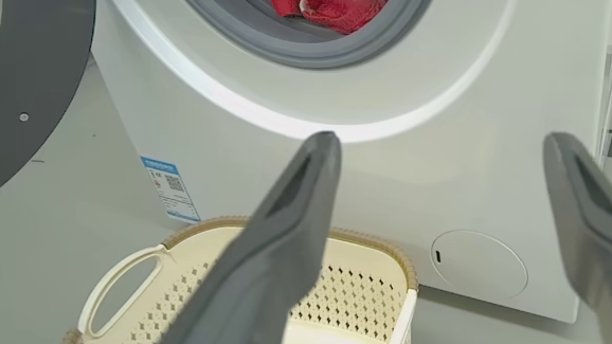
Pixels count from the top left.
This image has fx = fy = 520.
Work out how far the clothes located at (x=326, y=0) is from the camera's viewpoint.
~22.0 inches.
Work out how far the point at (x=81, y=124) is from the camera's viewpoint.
~46.6 inches.
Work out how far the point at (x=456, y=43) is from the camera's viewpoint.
~16.4 inches.
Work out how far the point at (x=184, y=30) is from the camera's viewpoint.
~23.1 inches.
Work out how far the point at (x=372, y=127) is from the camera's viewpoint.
~20.1 inches.
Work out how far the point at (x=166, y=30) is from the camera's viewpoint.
~23.7 inches.
